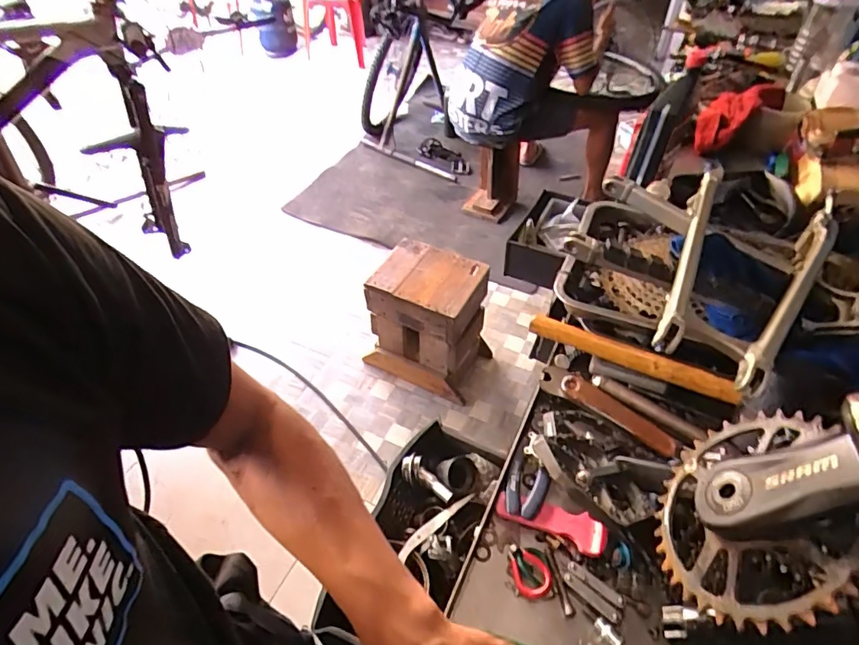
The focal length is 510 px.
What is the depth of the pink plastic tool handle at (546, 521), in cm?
56.5
